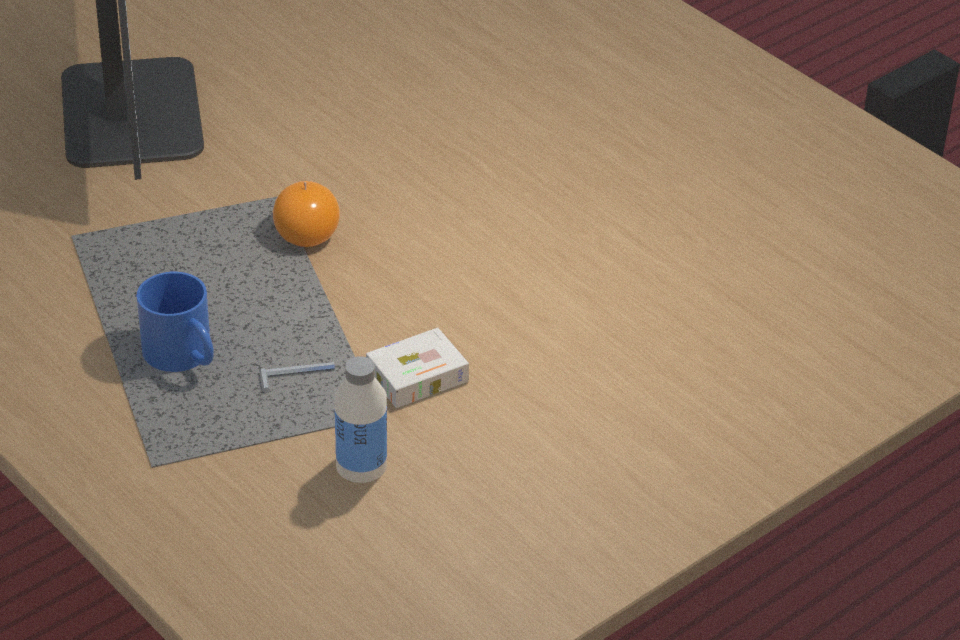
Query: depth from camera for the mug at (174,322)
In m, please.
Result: 2.45
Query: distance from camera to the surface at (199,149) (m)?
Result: 2.80
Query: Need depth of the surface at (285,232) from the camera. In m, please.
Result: 2.64
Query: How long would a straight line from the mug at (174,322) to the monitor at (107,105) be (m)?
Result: 0.48
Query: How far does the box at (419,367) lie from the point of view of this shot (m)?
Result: 2.47
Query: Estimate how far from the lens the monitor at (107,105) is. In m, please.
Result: 2.82
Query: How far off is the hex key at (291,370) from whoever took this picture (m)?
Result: 2.49
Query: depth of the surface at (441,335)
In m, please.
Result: 2.51
